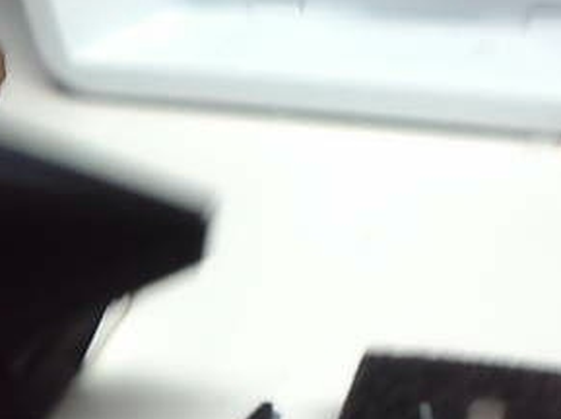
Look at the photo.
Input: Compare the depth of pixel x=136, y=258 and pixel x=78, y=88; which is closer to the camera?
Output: pixel x=136, y=258
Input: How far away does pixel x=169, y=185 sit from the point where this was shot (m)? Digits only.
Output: 0.274
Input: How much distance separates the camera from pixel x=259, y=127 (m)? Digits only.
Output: 0.296
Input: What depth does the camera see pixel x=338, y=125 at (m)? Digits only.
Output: 0.291
